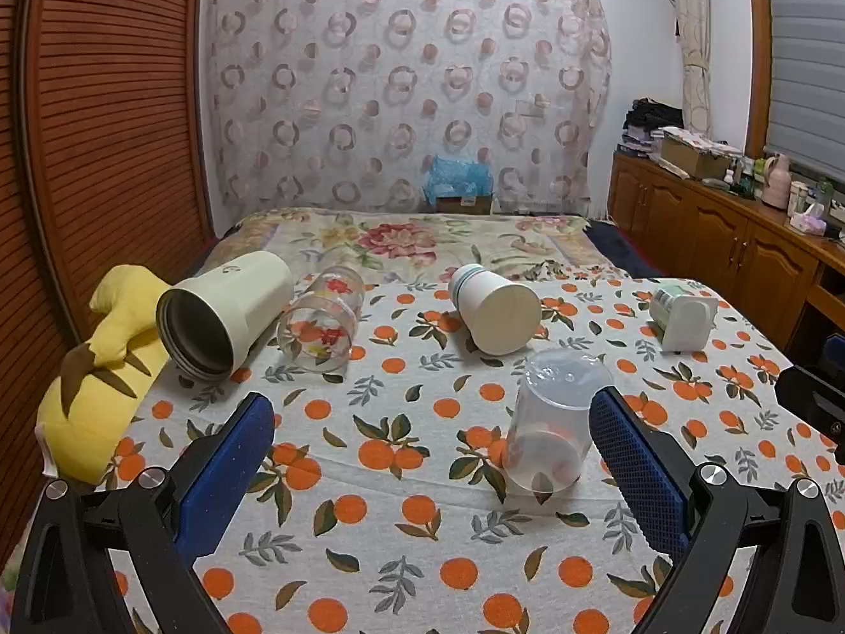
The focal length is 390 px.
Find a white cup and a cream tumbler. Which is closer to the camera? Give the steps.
White cup: at (495, 309), depth: about 33.5 cm
Cream tumbler: at (224, 318), depth: about 27.2 cm
Comparison: 27.2 < 33.5
Closer: cream tumbler
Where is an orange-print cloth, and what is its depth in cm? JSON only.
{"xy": [409, 551], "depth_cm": 18.7}
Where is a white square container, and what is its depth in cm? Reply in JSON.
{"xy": [686, 318], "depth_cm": 34.3}
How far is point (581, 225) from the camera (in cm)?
152.1
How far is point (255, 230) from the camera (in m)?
1.24
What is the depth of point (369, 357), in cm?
34.9
